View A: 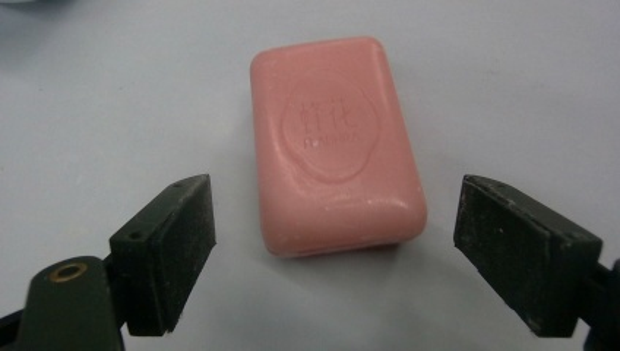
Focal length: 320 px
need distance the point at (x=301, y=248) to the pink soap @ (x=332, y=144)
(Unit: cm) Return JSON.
{"answer_cm": 3.4}
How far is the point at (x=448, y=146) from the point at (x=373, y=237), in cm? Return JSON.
{"answer_cm": 5.7}
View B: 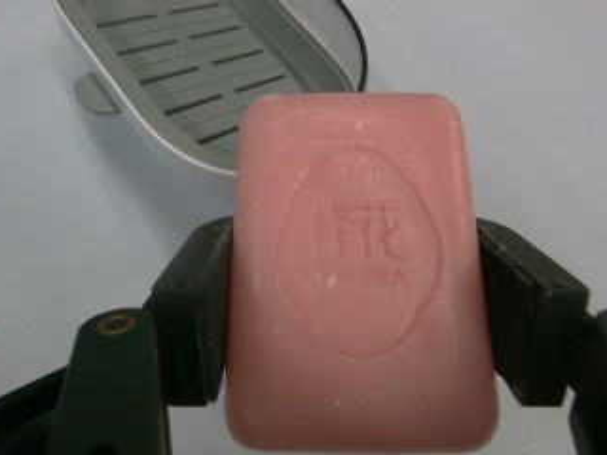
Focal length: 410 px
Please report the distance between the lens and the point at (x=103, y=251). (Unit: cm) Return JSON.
{"answer_cm": 17.1}
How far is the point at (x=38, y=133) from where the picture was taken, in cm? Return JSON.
{"answer_cm": 19.0}
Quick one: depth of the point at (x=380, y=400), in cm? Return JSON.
{"answer_cm": 6.8}
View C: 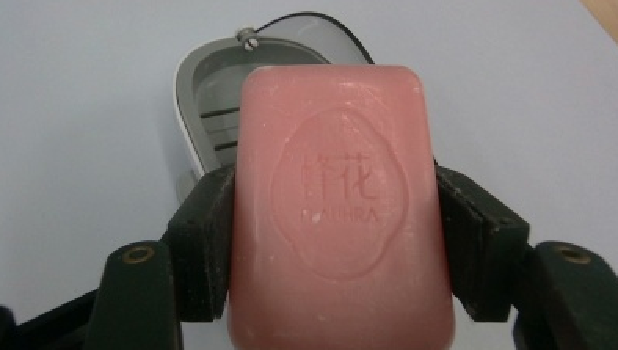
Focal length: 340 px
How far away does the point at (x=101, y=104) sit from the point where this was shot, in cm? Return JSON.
{"answer_cm": 18.8}
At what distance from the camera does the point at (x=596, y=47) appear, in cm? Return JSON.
{"answer_cm": 25.6}
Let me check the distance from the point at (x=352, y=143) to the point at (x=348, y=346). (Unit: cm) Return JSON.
{"answer_cm": 4.1}
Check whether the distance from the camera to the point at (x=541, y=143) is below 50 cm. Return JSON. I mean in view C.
{"answer": true}
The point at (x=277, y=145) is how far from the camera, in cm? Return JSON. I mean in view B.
{"answer_cm": 7.9}
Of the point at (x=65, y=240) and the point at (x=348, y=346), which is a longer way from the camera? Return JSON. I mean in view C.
{"answer": "point at (x=65, y=240)"}
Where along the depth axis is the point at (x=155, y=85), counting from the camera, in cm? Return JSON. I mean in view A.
{"answer_cm": 15.0}
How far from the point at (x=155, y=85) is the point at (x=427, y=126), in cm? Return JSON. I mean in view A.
{"answer_cm": 12.6}
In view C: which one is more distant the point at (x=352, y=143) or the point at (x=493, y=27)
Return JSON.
{"answer": "point at (x=493, y=27)"}
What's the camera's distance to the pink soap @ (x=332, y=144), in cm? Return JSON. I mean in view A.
{"answer_cm": 10.3}
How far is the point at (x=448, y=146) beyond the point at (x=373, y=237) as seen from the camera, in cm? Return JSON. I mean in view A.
{"answer_cm": 3.1}
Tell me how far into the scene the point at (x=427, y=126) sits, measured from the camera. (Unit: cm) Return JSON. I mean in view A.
{"answer_cm": 13.2}
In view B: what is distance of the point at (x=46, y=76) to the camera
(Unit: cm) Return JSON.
{"answer_cm": 20.3}
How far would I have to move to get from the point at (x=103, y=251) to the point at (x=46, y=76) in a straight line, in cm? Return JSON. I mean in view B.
{"answer_cm": 9.9}
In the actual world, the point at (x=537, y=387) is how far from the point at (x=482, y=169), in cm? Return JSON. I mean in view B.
{"answer_cm": 14.6}
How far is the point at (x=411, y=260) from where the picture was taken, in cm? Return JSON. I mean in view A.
{"answer_cm": 11.4}
